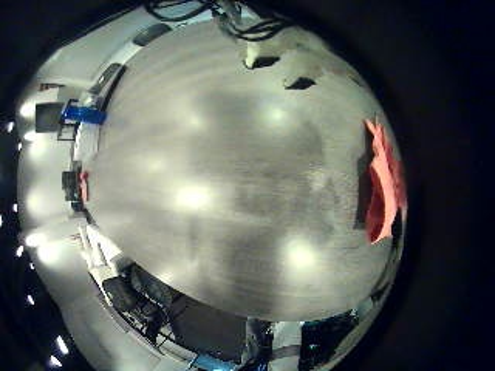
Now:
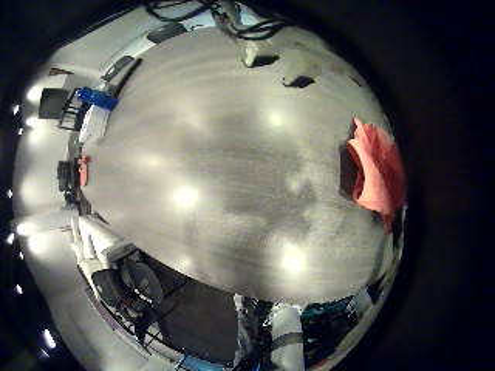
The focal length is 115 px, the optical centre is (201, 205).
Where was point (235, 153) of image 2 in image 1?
[230, 173]
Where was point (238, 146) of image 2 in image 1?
[233, 163]
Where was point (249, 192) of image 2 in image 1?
[248, 219]
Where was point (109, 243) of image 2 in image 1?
[117, 251]
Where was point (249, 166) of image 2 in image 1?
[247, 188]
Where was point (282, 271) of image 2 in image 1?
[283, 296]
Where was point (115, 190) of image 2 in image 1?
[114, 208]
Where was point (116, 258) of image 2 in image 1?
[126, 265]
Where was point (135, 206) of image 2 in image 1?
[133, 226]
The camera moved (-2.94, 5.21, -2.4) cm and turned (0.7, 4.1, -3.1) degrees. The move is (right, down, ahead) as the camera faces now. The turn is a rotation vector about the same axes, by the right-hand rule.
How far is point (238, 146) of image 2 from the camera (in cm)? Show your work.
Same point in image 1: (233, 163)
Lens distortion: too large to triangulate
Estimated depth ≈ 19.9 cm
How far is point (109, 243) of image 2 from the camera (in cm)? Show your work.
Same point in image 1: (117, 251)
Lens distortion: too large to triangulate
Estimated depth ≈ 117.3 cm
